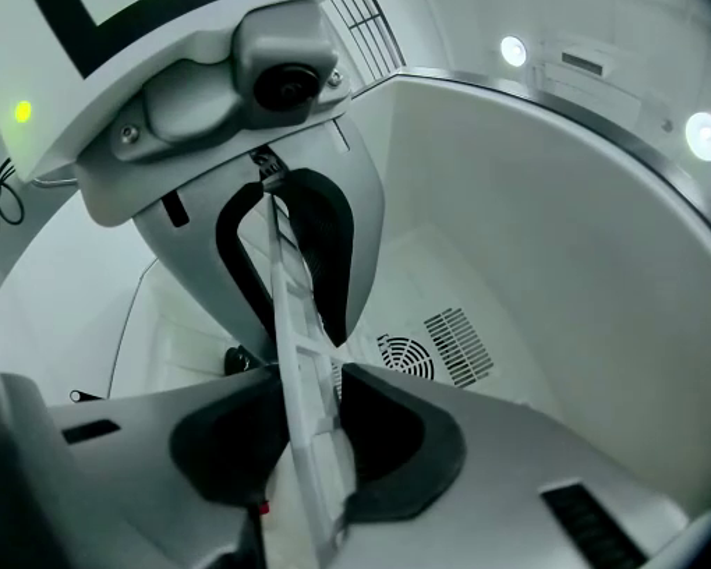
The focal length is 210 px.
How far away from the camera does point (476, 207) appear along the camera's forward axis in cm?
17.5

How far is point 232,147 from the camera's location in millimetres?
66

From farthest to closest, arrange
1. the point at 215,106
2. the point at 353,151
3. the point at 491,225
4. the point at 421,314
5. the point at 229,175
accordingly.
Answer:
the point at 421,314
the point at 491,225
the point at 353,151
the point at 229,175
the point at 215,106

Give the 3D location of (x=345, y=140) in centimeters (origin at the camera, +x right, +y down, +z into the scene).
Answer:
(-0.3, -7.2, 9.1)

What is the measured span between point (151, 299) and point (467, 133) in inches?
15.58

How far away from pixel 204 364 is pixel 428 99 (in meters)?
0.415

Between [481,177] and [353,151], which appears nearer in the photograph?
[353,151]

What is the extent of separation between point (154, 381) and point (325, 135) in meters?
0.314

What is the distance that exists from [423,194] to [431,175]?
0.046 metres

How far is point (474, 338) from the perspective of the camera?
23.1cm

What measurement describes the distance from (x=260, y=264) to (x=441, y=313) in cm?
24.7

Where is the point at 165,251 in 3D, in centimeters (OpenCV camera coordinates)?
(-8.0, -1.2, 6.7)

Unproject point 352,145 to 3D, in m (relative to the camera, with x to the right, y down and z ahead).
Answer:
(0.000, -0.070, 0.093)

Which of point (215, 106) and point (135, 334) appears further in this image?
point (135, 334)

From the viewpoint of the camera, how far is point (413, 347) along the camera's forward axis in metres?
0.248

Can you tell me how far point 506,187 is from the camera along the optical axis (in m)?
0.123

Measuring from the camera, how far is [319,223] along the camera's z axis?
113 millimetres

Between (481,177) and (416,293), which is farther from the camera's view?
(416,293)

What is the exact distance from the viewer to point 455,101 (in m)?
0.110

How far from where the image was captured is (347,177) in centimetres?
9.7

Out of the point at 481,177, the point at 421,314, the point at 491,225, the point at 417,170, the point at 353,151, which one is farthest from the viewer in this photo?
the point at 421,314

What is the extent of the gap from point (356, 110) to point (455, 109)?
9.7 centimetres

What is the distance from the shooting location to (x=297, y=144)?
0.082m
